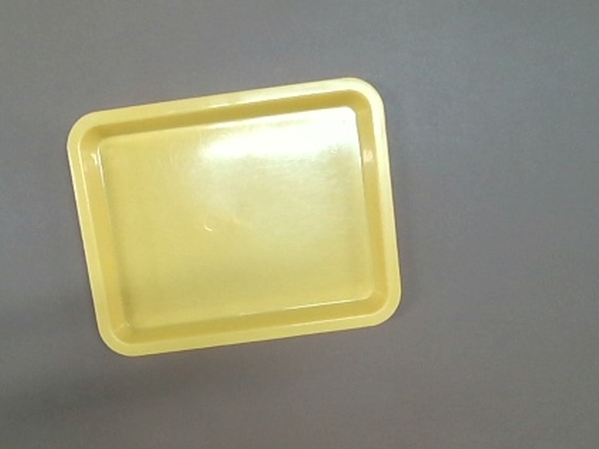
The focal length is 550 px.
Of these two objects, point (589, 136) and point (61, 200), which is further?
point (589, 136)

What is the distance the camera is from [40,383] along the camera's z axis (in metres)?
0.601

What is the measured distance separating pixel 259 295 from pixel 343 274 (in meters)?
0.097

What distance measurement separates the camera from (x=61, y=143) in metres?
0.590

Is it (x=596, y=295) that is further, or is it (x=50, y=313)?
(x=596, y=295)

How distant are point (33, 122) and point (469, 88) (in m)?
0.475

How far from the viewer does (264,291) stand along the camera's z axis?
616 millimetres

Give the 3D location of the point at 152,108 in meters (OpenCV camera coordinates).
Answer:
(-0.154, -0.120, 0.570)

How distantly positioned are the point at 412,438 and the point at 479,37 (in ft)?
1.486

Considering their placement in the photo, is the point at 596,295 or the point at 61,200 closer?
the point at 61,200

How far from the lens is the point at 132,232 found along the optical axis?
60.0 centimetres

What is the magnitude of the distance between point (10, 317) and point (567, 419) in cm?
65.8

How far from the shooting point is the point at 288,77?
60.5cm

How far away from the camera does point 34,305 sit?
23.46 inches

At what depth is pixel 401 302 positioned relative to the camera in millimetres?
627

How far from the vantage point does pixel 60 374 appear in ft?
1.974

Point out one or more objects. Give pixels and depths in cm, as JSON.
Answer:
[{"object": "yellow tray", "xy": [235, 232], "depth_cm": 60.9}]

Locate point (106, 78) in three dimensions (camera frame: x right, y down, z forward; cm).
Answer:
(-20.9, -15.7, 59.0)
